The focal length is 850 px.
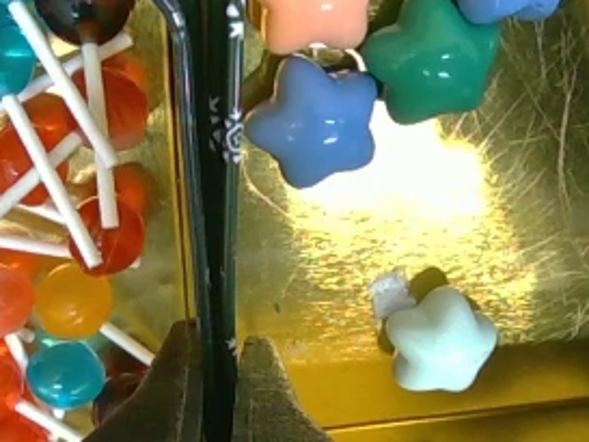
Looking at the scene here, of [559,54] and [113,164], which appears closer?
[113,164]

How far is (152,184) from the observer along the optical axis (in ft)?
0.500

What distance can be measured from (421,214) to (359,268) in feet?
0.057

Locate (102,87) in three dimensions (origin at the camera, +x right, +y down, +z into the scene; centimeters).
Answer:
(-3.1, -2.2, 13.7)

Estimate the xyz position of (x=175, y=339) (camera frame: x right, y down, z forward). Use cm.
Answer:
(-1.9, 1.9, 13.6)

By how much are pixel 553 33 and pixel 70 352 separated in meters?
0.111

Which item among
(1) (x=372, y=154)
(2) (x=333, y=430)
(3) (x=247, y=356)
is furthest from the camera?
(2) (x=333, y=430)

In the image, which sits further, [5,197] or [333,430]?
[333,430]

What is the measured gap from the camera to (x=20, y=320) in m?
0.156

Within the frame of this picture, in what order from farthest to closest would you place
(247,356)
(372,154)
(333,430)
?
(333,430), (372,154), (247,356)

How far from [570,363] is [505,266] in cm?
3.4

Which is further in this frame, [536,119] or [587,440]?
[587,440]

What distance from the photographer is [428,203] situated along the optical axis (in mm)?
173

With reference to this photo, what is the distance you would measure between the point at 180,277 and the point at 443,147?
2.26 inches

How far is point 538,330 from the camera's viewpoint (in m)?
0.195

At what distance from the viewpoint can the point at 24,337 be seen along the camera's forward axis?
0.162 m

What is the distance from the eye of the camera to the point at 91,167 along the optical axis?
5.76 inches

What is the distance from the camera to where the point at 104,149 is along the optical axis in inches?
5.44

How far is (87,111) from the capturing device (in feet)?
0.442

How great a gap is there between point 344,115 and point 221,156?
47mm

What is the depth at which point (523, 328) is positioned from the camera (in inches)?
7.63

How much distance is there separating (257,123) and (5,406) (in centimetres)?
7.4

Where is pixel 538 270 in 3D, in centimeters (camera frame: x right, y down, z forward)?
(5.3, 1.1, 18.6)
